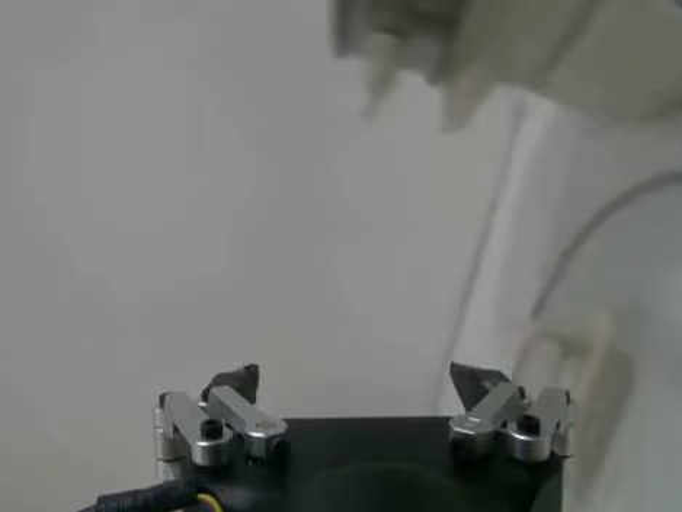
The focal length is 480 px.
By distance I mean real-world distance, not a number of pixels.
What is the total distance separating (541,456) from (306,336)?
0.551 metres

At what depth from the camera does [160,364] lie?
706 mm

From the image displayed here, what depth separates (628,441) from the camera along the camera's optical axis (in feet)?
0.871

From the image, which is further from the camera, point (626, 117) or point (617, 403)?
point (626, 117)

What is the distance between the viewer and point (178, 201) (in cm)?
67.5

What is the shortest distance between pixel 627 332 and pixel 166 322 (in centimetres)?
59.6

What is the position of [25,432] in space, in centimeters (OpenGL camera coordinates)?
(-49.9, -27.9, -73.3)

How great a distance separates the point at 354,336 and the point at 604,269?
402 mm

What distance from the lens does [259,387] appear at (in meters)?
0.702

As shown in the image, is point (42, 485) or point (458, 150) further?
point (42, 485)

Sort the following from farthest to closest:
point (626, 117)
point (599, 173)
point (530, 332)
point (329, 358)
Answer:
point (329, 358) > point (530, 332) > point (599, 173) > point (626, 117)

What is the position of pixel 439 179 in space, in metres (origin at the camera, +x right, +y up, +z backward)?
(0.134, 0.103, -0.652)

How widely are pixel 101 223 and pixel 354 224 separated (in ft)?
1.203

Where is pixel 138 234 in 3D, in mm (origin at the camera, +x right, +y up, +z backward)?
(-293, 30, -683)

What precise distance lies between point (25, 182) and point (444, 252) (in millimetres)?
610

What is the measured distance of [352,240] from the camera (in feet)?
2.193

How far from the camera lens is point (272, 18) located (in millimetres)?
636

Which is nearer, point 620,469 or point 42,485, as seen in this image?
point 620,469

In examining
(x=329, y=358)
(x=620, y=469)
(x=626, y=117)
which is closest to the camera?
(x=620, y=469)

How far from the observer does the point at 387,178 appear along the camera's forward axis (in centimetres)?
65.6

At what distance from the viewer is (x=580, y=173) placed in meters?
0.413

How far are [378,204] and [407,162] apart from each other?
2.71 inches

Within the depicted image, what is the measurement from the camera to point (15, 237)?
2.270ft
